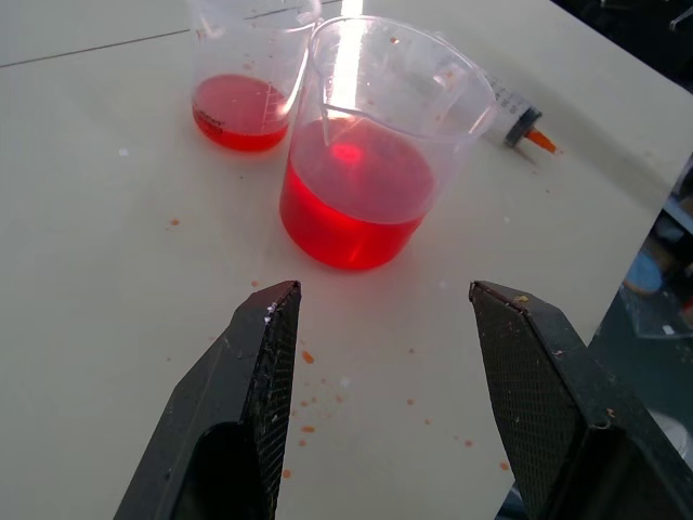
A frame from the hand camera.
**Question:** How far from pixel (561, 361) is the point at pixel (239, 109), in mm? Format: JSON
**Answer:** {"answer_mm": 244}

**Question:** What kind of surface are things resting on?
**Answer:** They are resting on a smooth, pale tabletop.

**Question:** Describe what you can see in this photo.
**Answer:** Two clear plastic beakers holding red liquid stand on a pale tabletop dotted with small orange-red spots. Behind them lies a clear object with printed markings and an orange tip. The two black jaws of a gripper reach in from the bottom of the view.

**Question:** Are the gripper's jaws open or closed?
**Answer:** The gripper's jaws are open, with nothing held between them.

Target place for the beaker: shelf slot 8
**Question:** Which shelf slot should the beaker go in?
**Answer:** The beaker should go in shelf slot 8.

